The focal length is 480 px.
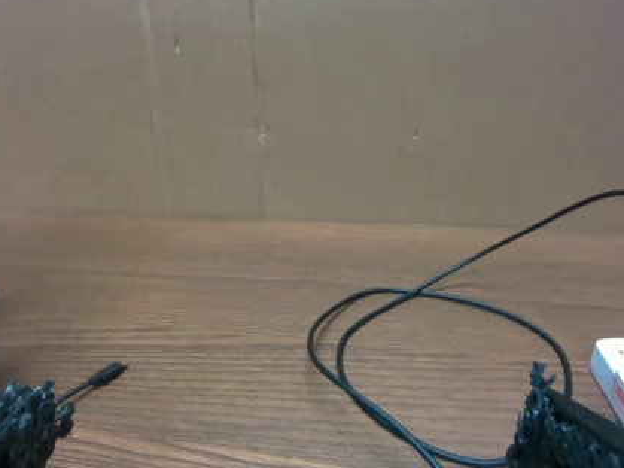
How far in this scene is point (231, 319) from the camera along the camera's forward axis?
0.45 meters

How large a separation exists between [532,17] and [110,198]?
1.914 feet

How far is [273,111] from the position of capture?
1.989ft

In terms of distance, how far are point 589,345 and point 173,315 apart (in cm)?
36.2

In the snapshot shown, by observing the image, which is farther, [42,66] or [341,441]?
[42,66]

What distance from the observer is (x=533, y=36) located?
0.53m

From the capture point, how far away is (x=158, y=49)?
0.60m

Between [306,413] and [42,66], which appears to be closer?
[306,413]

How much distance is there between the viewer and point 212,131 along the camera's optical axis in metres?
0.63

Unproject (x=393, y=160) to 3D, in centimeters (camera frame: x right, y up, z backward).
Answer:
(10.1, 9.2, -60.7)

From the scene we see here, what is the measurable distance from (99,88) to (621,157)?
650 millimetres

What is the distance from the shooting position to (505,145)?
22.86 inches

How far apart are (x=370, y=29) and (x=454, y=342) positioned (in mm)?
358

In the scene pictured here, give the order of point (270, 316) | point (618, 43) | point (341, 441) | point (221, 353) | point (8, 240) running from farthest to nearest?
point (8, 240) > point (618, 43) > point (270, 316) > point (221, 353) > point (341, 441)

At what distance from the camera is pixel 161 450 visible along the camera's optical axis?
31.4 centimetres

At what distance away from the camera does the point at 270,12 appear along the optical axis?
0.56m

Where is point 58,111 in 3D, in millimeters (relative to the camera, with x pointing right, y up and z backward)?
(-351, 171, -651)

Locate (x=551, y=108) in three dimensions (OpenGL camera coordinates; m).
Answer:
(0.271, 0.143, -0.557)

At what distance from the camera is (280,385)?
36.9 cm

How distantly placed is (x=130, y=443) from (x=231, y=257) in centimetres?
27.1

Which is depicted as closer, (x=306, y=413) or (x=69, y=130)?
(x=306, y=413)

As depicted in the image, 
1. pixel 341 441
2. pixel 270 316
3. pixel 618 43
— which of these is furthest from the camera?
pixel 618 43

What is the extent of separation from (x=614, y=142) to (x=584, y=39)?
0.12m
